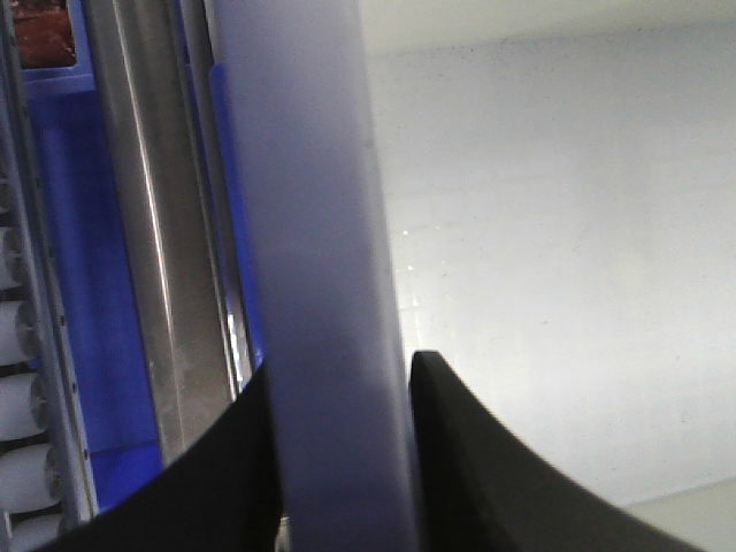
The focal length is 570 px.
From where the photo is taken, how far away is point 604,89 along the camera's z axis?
305 millimetres

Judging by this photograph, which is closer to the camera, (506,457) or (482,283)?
(506,457)

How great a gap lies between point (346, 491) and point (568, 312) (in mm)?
253

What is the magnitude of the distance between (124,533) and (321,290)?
0.034 metres

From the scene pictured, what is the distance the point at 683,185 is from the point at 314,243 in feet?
1.017

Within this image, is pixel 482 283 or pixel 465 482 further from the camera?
pixel 482 283

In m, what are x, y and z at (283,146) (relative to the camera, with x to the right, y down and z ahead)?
(-0.009, -0.013, 0.070)

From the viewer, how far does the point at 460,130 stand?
29.3cm

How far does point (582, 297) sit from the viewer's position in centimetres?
30.5

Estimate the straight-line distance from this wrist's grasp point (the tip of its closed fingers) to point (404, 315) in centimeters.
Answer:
17.2

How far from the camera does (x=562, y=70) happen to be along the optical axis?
0.300 meters

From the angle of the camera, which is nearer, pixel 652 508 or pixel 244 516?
pixel 244 516

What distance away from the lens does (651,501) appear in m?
0.309

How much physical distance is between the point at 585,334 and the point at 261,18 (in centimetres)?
28.3

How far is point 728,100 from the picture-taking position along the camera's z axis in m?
0.318

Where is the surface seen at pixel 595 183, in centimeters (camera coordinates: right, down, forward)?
(12.9, -3.6, 30.6)

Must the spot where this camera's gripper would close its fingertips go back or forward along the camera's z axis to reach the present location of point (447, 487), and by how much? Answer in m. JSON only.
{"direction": "back", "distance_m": 0.031}

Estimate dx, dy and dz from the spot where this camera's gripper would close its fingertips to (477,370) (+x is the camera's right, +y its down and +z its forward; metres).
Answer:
(0.064, 0.032, 0.174)

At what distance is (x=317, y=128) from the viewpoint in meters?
0.069

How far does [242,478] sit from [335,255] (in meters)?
0.031

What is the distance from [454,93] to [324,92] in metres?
0.238

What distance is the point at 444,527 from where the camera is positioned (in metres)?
0.093

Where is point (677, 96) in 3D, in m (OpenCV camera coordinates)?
(0.178, -0.085, 0.314)

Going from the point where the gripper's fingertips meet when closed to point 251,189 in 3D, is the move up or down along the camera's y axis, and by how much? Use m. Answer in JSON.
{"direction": "up", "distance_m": 0.038}

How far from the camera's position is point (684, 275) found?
0.316m
